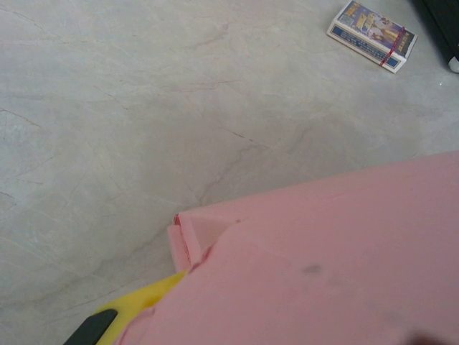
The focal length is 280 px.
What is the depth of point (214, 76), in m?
0.26
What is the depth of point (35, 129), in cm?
20.0
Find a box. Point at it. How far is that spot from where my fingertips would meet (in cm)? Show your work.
Where the fingertips would meet: at (227, 280), depth ~ 9.3 cm
Box: at (378, 39), depth ~ 30.0 cm
Ahead = object depth - fingertip depth = 30.0 - 9.3 = 20.7 cm
Right of the fingertips ~ 16.4 cm
Down from the fingertips ~ -17.9 cm
Total distance = sqrt(ahead**2 + right**2 + down**2) = sqrt(20.7**2 + 16.4**2 + (-17.9)**2) = 31.9 cm
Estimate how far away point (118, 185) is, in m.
0.19
